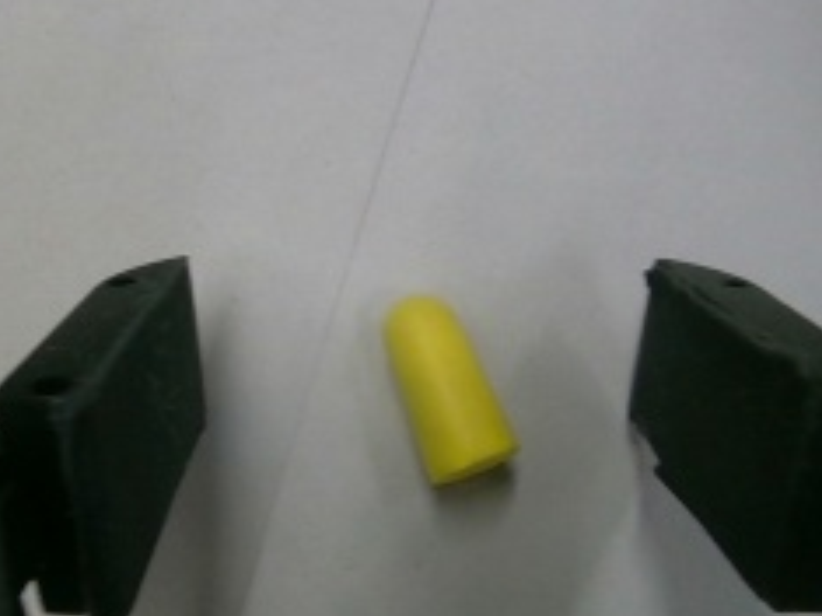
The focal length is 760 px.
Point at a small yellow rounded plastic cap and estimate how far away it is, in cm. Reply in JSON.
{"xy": [449, 390], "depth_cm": 9.6}
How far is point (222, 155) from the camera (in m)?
0.115
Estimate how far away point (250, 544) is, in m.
0.102
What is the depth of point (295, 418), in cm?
10.6
